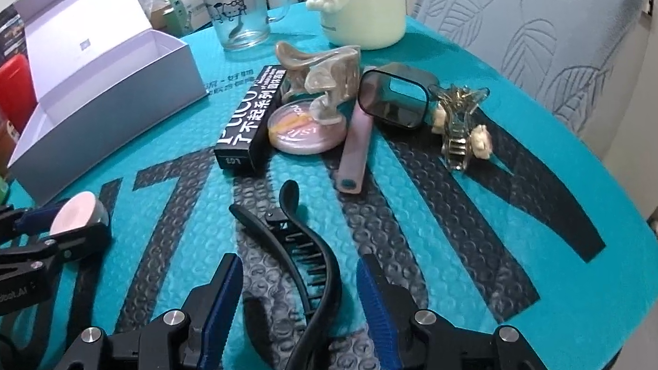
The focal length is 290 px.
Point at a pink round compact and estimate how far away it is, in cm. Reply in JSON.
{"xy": [294, 131], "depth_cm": 18.6}
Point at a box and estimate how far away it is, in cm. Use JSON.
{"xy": [108, 75], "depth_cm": 36.7}
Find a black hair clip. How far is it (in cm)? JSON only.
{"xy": [283, 235], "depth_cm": 14.3}
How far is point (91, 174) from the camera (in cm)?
22.7
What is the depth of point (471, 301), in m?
0.100
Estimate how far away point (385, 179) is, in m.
0.160
